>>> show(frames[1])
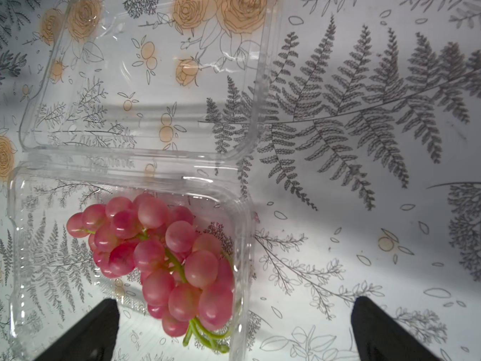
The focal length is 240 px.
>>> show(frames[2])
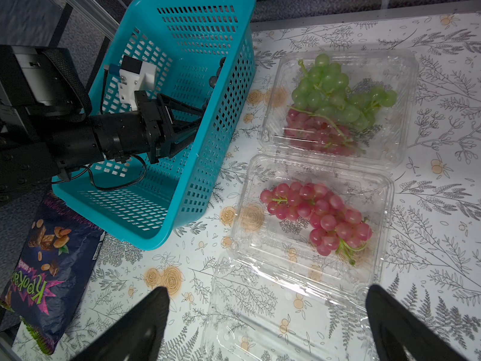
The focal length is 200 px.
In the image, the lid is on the right.
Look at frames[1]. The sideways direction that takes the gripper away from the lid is right.
